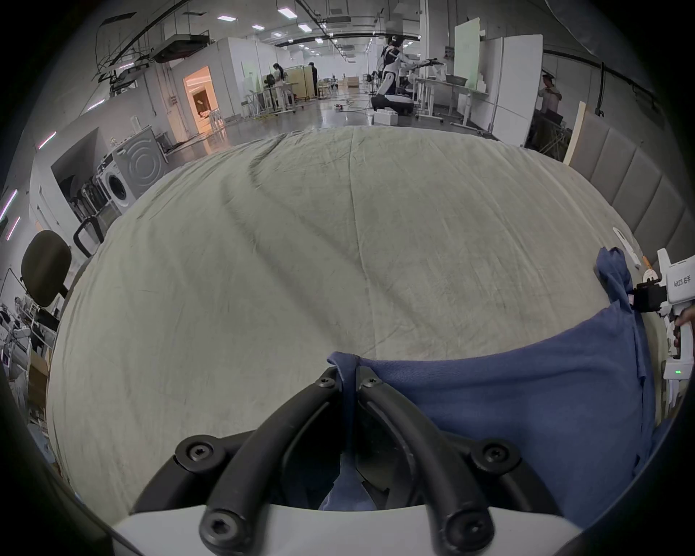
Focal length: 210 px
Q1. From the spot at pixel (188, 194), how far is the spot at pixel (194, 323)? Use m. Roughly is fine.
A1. 0.38 m

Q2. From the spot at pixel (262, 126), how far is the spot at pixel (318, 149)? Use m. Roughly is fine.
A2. 4.12 m

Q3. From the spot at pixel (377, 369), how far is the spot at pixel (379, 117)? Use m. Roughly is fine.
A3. 3.12 m

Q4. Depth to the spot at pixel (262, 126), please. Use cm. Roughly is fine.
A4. 311 cm

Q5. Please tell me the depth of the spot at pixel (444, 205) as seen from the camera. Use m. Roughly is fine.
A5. 0.26 m

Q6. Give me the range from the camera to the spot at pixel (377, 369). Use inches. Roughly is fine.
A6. 5 in

